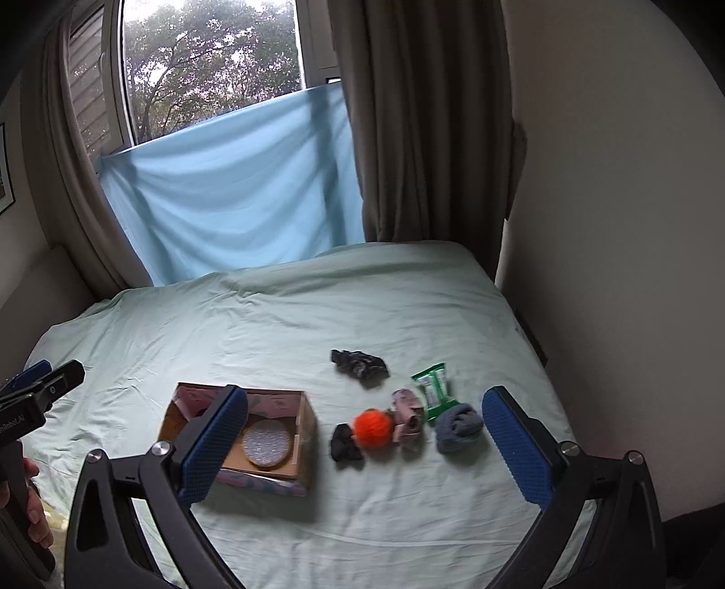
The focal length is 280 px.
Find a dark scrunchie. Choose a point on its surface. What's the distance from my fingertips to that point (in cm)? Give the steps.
Where the fingertips would meet: pixel (364, 384), depth ≈ 12.9 cm
Dark scrunchie: pixel (360, 361), depth ≈ 58.2 cm
Forward = object depth − fingertip depth = 58.2 − 12.9 = 45.3 cm
Right of the fingertips ≈ -0.6 cm
Down from the fingertips ≈ 7.6 cm
Straight-line distance = √(forward² + right² + down²) = √(45.3² + (-0.6)² + 7.6²) = 45.9 cm
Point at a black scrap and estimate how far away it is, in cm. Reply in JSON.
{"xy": [345, 442], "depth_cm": 46.6}
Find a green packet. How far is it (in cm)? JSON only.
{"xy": [432, 385], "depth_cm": 51.8}
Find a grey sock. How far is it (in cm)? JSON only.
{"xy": [458, 426], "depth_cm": 41.2}
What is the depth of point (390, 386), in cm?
56.7
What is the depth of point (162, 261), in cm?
111.1
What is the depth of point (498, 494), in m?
0.356
